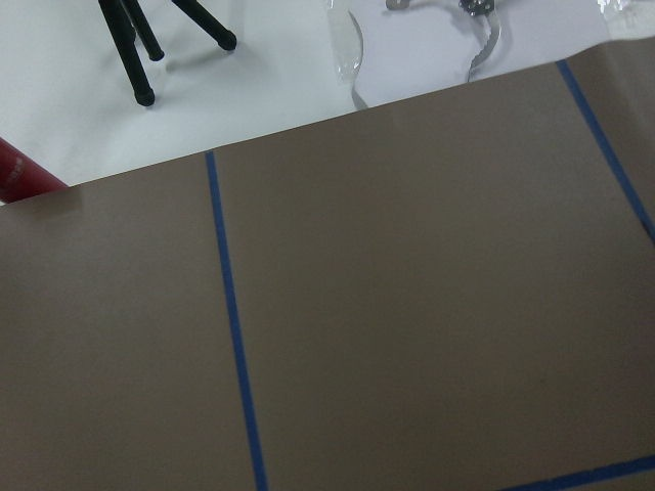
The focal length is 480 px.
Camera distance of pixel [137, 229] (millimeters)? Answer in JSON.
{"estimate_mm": 513}

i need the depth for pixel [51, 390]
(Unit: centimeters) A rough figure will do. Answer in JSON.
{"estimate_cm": 47}

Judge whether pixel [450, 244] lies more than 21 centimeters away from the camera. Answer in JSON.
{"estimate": true}

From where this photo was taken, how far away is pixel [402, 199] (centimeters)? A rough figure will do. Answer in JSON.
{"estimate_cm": 48}

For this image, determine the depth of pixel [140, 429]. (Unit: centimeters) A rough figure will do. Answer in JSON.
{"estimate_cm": 44}

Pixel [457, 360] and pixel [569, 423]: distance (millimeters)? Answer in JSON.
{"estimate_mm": 101}

